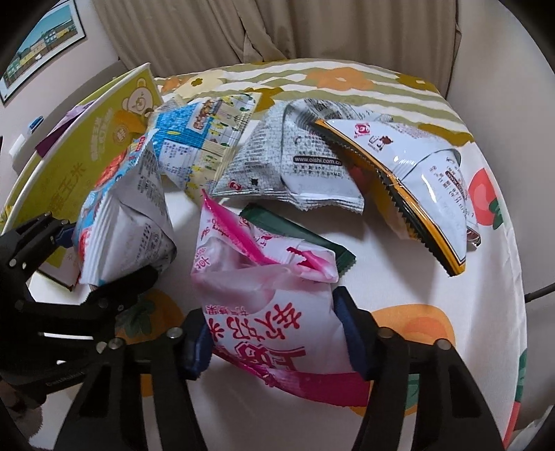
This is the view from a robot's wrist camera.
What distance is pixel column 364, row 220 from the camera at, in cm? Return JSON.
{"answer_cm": 14.8}

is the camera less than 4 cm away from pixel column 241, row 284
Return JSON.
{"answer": false}

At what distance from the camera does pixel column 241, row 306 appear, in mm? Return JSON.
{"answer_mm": 80}

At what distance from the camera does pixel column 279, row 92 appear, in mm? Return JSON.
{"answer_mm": 627}

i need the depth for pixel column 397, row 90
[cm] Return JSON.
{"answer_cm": 57.2}

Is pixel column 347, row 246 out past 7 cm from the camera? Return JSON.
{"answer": true}

